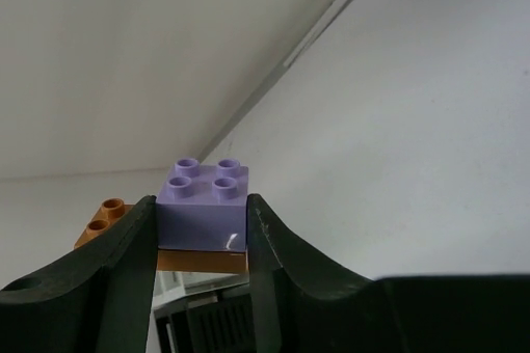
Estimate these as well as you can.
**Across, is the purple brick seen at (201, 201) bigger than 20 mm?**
yes

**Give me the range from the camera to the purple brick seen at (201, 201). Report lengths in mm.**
139

